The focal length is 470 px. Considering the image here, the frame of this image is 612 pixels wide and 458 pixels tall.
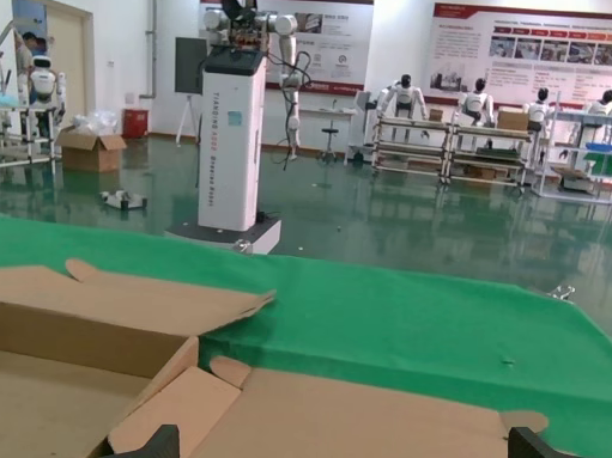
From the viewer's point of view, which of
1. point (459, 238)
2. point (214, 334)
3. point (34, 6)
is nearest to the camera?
point (214, 334)

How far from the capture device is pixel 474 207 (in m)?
4.928

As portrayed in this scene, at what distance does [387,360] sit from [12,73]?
608.0 cm

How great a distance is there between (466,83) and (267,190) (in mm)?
3218

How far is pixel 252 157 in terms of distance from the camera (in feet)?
8.538

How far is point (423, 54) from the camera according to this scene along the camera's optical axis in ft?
20.527

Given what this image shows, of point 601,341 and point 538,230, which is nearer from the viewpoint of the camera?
point 601,341

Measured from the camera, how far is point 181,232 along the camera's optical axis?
2.569m

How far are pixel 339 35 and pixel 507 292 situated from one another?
20.175 feet

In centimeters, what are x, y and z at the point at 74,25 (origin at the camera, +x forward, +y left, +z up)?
(595.7, 291.7, 256.8)

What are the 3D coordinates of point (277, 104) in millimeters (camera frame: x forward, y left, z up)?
(6296, 382, 1653)

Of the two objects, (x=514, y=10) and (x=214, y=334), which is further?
(x=514, y=10)

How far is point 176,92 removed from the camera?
22.447ft

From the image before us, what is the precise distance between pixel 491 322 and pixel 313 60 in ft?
20.574

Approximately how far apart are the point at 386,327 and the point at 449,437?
0.208 m

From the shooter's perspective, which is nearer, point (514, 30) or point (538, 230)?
point (538, 230)

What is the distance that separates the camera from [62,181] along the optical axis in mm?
4538

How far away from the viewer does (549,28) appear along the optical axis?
232.42 inches

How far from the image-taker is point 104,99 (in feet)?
21.172

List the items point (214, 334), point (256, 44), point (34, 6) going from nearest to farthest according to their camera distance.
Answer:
point (214, 334) → point (256, 44) → point (34, 6)

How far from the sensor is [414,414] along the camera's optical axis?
429 mm

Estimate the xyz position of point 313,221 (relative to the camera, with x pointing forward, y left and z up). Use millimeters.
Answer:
(3975, -60, 58)

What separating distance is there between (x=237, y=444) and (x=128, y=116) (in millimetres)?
7141
